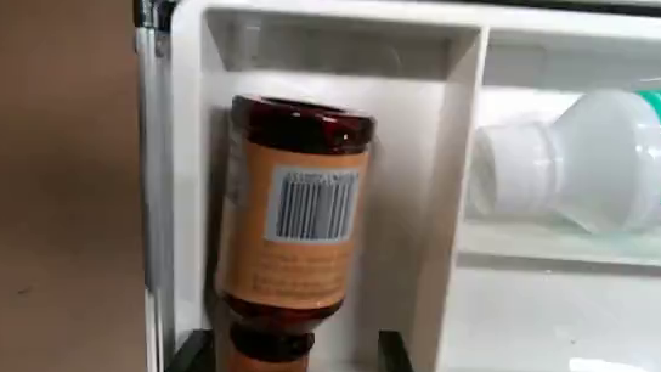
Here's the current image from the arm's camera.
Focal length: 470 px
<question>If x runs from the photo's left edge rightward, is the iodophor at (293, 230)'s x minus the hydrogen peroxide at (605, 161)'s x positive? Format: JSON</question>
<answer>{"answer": "no"}</answer>
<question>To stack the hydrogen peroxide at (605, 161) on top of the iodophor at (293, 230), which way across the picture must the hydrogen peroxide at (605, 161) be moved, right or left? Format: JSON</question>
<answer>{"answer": "left"}</answer>
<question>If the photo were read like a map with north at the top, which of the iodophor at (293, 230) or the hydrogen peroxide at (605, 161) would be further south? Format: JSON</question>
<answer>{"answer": "the iodophor"}</answer>
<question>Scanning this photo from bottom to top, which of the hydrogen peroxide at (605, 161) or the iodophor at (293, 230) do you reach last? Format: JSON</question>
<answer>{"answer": "the hydrogen peroxide"}</answer>
